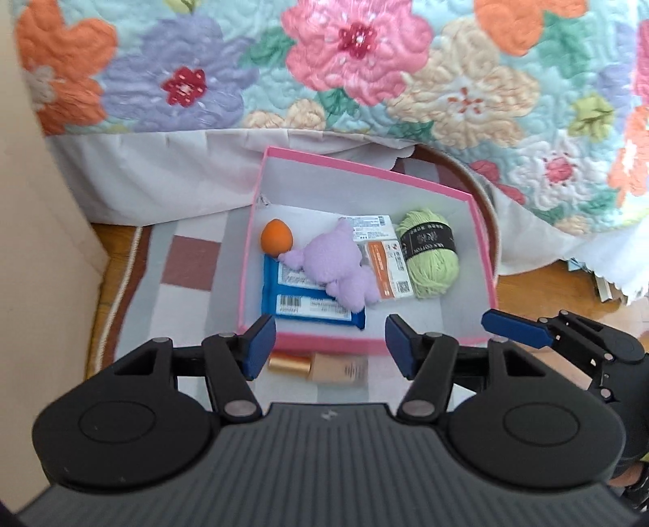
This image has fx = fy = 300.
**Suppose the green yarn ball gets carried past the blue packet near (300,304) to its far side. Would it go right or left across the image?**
Left

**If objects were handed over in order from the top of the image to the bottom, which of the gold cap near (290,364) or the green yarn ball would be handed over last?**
The gold cap

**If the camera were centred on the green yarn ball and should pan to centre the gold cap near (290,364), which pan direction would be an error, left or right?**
Right

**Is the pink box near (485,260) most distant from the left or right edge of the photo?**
Left

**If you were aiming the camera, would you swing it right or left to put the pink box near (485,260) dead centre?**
Right

